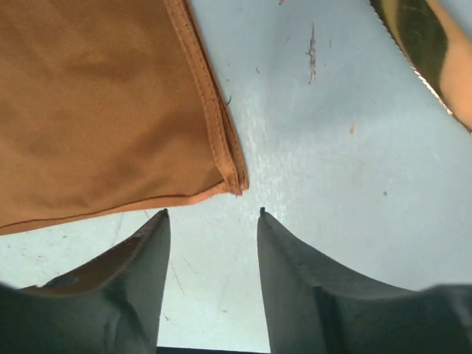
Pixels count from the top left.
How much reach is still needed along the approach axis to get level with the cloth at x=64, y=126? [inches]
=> 2.1
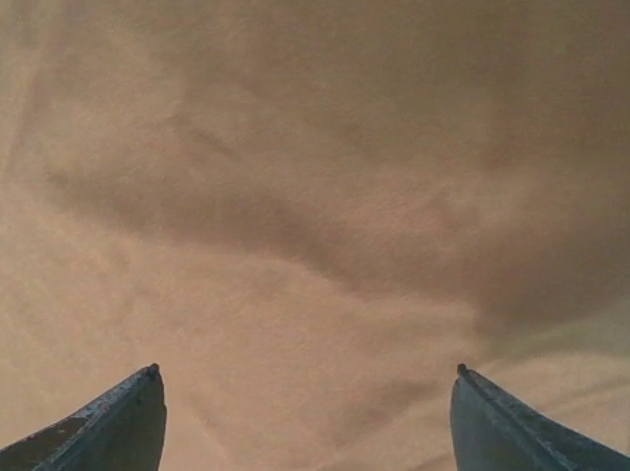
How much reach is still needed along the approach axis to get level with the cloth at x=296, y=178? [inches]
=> 1.9
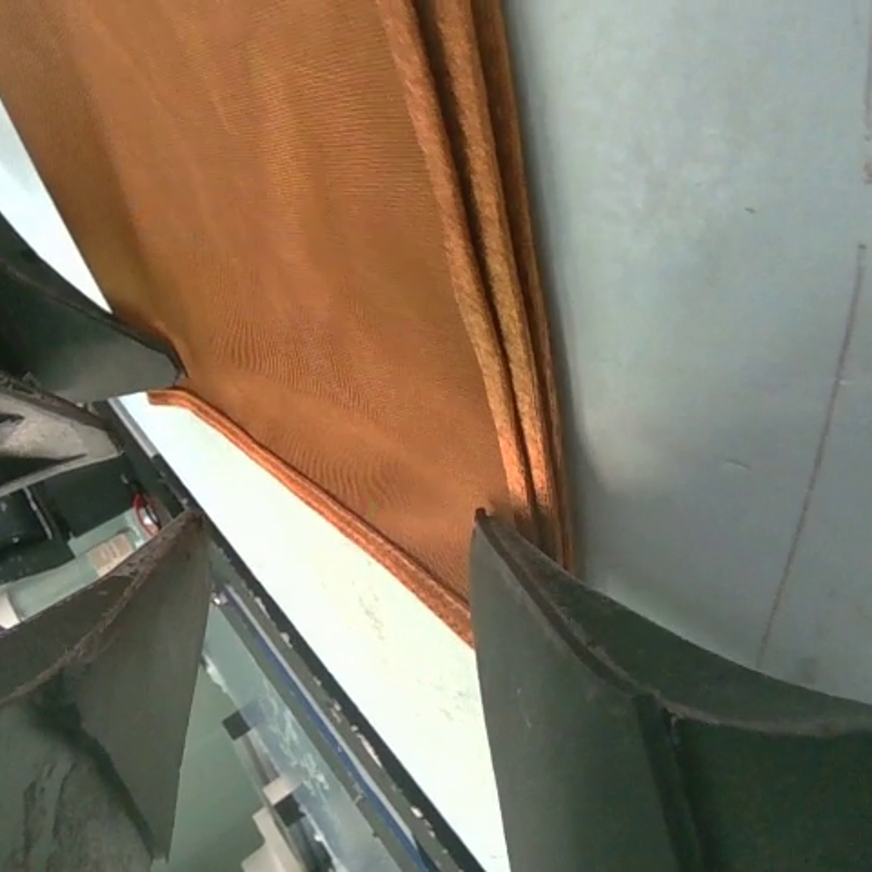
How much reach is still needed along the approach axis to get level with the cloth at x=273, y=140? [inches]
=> 2.4
